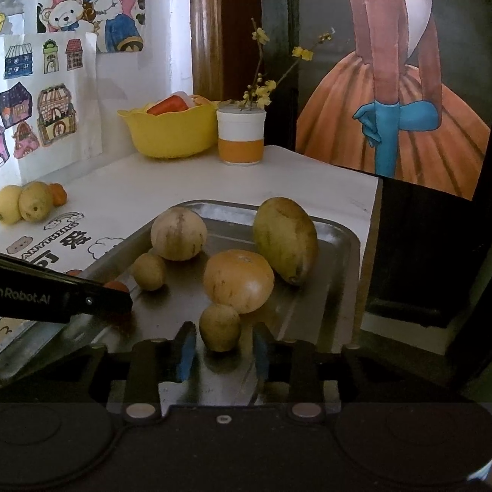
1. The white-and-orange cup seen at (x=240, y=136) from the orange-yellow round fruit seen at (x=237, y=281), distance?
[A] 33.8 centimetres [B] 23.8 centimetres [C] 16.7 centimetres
[A]
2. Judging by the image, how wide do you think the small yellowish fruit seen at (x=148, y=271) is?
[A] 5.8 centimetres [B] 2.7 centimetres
[B]
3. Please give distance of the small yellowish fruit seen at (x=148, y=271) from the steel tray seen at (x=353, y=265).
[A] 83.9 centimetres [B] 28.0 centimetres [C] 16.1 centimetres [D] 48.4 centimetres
[C]
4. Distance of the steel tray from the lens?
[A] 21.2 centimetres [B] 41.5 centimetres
[A]
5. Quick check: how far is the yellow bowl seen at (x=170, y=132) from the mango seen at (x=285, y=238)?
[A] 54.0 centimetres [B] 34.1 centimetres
[B]
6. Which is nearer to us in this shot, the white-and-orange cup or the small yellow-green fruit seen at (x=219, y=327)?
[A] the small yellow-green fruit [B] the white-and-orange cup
[A]
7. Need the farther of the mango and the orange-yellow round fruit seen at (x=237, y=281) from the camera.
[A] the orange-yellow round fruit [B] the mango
[B]
